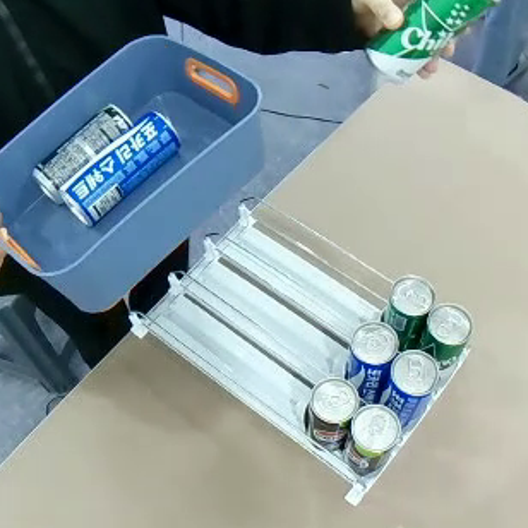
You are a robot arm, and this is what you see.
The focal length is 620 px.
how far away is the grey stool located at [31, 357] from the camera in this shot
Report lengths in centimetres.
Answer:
162.0 centimetres.
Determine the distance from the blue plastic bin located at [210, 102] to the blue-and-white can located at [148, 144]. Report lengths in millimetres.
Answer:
103 millimetres.
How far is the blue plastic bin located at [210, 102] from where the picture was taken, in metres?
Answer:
0.668 metres.
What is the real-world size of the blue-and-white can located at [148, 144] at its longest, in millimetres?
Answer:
139 millimetres.
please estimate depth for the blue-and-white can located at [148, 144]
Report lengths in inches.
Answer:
24.6 inches.
